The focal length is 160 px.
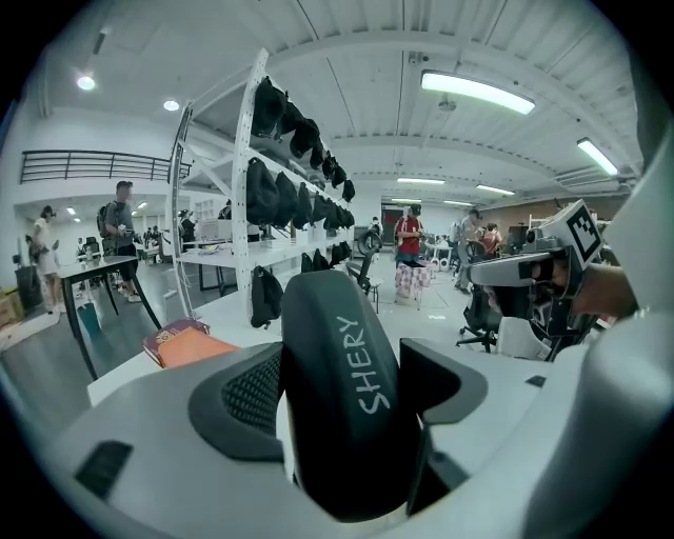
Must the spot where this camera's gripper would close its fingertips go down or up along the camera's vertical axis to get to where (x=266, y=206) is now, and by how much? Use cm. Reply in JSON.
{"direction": "up", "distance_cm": 26.5}

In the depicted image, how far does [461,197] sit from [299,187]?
5432mm

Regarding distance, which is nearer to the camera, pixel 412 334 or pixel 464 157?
pixel 412 334

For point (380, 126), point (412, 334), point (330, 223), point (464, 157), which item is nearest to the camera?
point (330, 223)

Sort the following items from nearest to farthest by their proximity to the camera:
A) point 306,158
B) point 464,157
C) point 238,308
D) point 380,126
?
point 238,308
point 306,158
point 380,126
point 464,157

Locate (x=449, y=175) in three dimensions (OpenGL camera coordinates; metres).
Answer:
(3.014, 2.507, -3.527)

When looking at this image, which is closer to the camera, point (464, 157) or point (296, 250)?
point (296, 250)

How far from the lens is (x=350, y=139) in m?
2.408

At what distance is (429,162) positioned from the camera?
3.052 m

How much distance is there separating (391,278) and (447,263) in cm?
224.6

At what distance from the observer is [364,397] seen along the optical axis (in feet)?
0.271

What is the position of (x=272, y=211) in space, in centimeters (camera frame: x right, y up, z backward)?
(-25.5, 20.9, -55.9)

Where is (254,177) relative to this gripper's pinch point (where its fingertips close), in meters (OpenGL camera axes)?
(-0.306, 0.364, -0.366)

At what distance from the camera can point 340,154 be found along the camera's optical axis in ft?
10.126

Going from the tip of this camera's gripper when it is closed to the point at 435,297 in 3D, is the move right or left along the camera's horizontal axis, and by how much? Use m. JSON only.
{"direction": "right", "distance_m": 1.731}

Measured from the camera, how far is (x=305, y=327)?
0.107 meters

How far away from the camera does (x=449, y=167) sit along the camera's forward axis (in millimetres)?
3094

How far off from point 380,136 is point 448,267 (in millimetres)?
4069

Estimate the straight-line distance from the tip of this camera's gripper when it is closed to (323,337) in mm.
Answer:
22

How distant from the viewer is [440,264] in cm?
441.8

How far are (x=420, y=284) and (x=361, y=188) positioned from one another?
3.742m

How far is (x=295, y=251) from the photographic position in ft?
2.922

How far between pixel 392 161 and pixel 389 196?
53.11 inches

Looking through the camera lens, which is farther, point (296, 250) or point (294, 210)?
point (296, 250)

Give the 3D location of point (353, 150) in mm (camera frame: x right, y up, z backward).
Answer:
(285, 2414, -2872)

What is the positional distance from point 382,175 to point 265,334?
4767 mm

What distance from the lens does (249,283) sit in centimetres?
55.9
